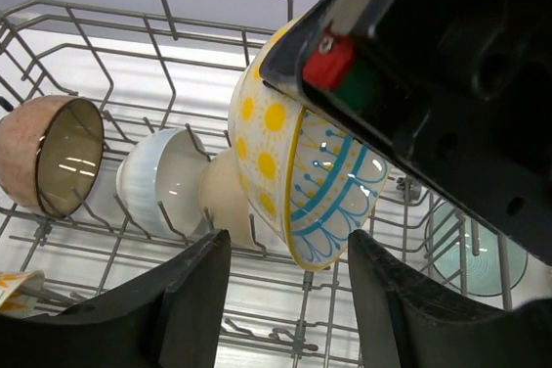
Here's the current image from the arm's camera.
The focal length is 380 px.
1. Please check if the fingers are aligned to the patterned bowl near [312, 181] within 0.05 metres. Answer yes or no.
yes
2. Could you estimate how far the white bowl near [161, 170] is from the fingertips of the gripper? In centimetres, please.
approx. 25.2 centimetres
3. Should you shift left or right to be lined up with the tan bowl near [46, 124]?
left
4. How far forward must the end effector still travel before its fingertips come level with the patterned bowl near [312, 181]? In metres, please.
approx. 0.058 metres
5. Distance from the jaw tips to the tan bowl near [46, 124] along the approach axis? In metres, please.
approx. 0.185 metres
